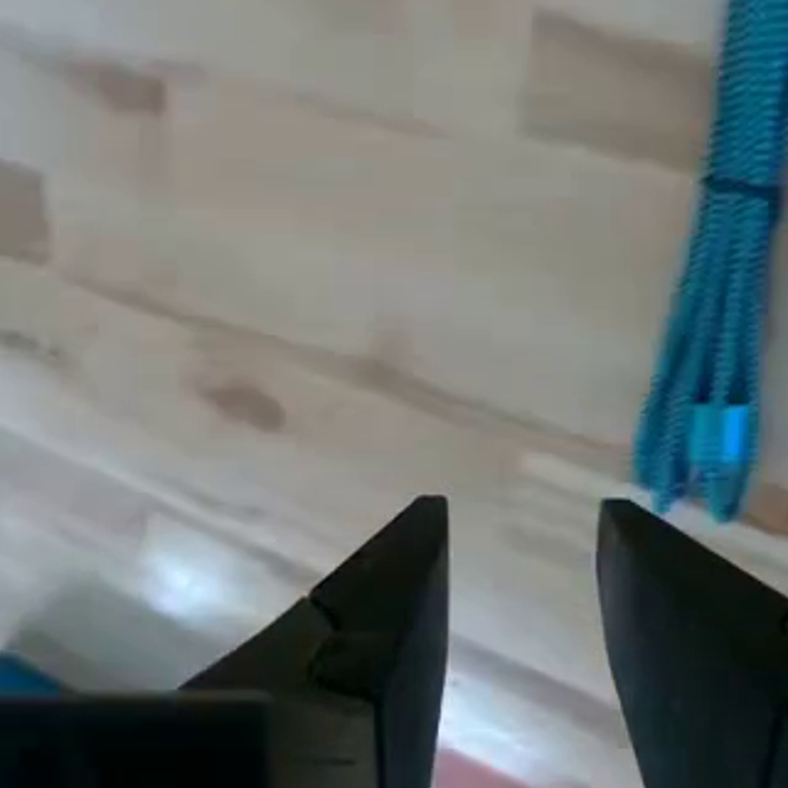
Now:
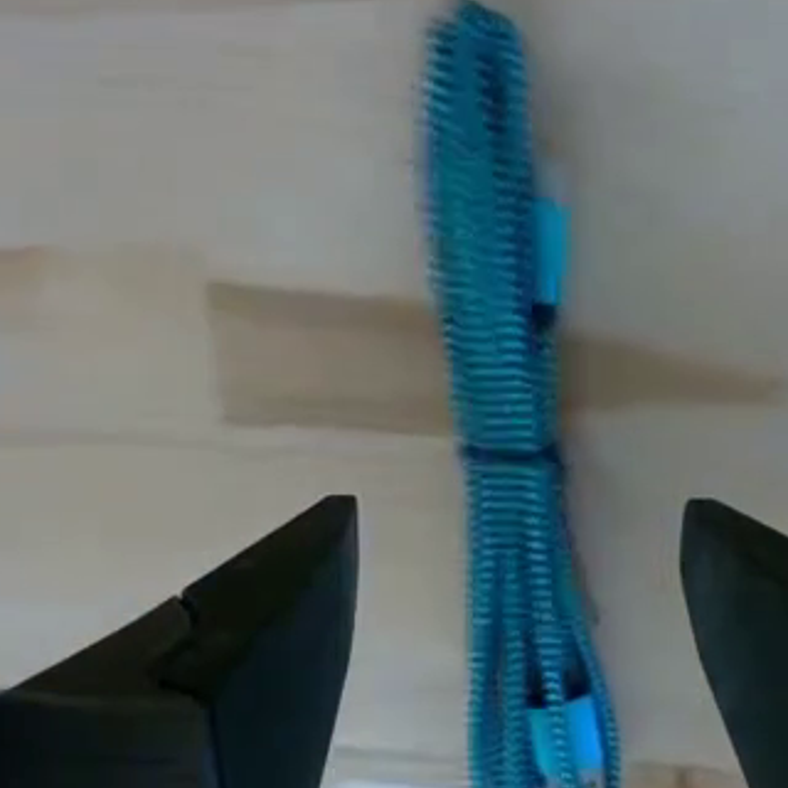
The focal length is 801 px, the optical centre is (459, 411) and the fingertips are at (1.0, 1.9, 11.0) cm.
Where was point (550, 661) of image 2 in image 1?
[723, 363]
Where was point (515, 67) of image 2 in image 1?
out of view
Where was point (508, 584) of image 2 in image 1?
[707, 294]
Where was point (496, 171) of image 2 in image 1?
out of view
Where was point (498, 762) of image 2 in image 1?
[657, 444]
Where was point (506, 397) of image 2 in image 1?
[751, 135]
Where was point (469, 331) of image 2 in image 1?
[739, 74]
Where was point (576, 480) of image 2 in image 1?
[784, 230]
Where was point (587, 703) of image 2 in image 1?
[741, 411]
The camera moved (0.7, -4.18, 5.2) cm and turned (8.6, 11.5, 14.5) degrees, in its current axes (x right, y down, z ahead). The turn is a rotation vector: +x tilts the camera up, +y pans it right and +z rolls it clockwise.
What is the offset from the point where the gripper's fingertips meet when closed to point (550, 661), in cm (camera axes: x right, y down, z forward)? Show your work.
Match in image 1: (723, 363)
Lens distortion: small
Without the rotation = (723, 363) rotated by (-8.6, -11.5, -14.5) degrees = (550, 440)
Disparity in y = 440 - 661 = -221 px
Pixels from centre = 440 - 411 = 29 px
Depth = (focal length × move down - pixels from centre × move ahead) / disparity = (801 × (-4.18) - 29 × 5.2) / (-221) = (-3348.18 - 150.8) / (-221) = -3498.98 / (-221) = 15.8 cm
Right of the camera = (x - centre x) × depth / focal length = (550 - 459) × 15.8 / 801 = 1.8 cm
Down from the camera = (y - centre y) × depth / focal length = (661 - 411) × 15.8 / 801 = 4.9 cm
From the fingertips = (right, down, depth) - fingertips = (1.8, 4.9, 15.8) - (1.0, 1.9, 11.0) = (0.8, 3.0, 4.8) cm
Between the fingers? no
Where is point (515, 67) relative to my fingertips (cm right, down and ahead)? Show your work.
Match in image 1: out of view, so can't triangulate
Depth ≈ 13.0 cm
Right of the camera = (x - centre x) × depth / focal length = (515 - 459) × 13.0 / 801 = 0.9 cm
Down from the camera = (y - centre y) × depth / focal length = (67 - 411) × 13.0 / 801 = -5.6 cm
From the fingertips = (right, down, depth) - fingertips = (0.9, -5.6, 13.0) - (1.0, 1.9, 11.0) = (-0.1, -7.5, 2.0) cm
Between the fingers? no
